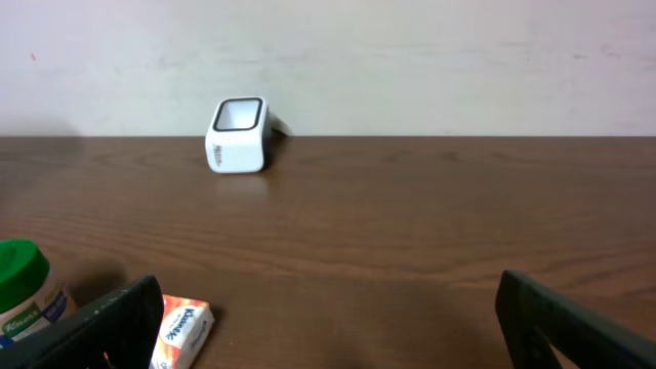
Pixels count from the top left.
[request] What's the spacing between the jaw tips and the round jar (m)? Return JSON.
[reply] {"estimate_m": 0.267}
